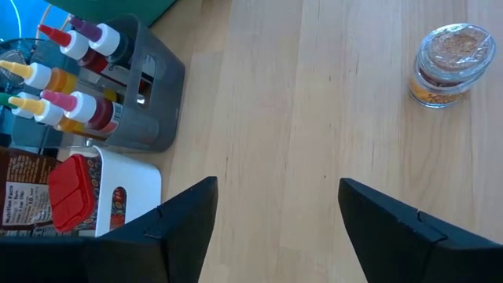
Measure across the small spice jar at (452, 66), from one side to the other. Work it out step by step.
True span ≈ 4.4 cm
Opposite edges: (423, 39), (472, 85)
Span in pixels = √((472 - 423)² + (85 - 39)²) = 67 px
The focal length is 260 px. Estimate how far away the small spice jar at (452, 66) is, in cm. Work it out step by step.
Depth = focal length · true span / span in pixels = 260 · 4.4 / 67 = 17.1 cm
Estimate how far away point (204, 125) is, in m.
0.294
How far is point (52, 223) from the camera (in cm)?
25.9
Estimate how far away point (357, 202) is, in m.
0.088
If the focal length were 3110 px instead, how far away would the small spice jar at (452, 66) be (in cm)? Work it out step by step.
Depth = focal length · true span / span in pixels = 3110 · 4.4 / 67 = 204.2 cm
